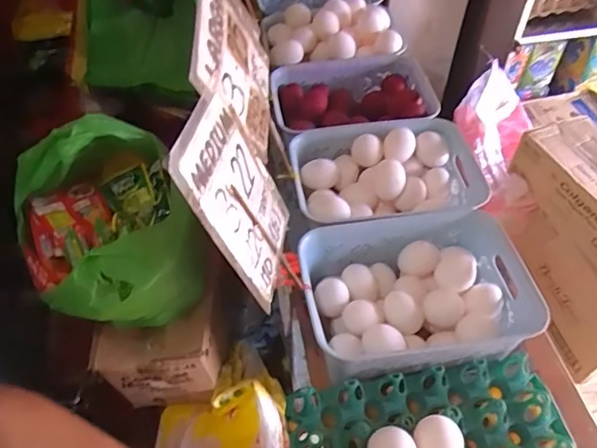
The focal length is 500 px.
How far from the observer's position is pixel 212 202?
0.408 m

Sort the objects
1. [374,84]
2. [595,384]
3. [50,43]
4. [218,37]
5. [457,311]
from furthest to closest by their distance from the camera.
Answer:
[595,384], [50,43], [374,84], [457,311], [218,37]

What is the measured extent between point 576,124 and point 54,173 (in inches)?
48.80

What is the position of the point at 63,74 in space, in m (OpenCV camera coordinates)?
(-0.638, -0.405, 1.314)

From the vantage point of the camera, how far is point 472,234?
65.5 cm

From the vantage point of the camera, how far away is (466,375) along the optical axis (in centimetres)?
58.3

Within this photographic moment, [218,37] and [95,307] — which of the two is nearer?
[218,37]

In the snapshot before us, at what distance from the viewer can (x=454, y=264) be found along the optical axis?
2.010 ft

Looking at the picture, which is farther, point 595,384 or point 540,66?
point 540,66

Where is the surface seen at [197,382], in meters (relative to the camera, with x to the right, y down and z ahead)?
(-0.190, 0.293, 0.940)

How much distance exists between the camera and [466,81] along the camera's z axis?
182.1cm

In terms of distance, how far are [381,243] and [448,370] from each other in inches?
6.56

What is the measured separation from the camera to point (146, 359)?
87.2 centimetres

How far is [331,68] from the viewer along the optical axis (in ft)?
2.864

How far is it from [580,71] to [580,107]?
0.143 m

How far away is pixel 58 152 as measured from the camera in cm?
73.2

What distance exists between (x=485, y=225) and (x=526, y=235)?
0.839 m

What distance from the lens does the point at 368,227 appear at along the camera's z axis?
2.080 ft

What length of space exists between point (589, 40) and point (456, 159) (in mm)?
1330

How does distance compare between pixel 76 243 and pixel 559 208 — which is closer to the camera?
pixel 76 243

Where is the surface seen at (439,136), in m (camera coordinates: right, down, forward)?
(0.205, -0.129, 0.750)

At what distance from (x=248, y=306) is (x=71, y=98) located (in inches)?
30.57

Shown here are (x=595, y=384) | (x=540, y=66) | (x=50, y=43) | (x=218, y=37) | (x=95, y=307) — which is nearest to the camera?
(x=218, y=37)
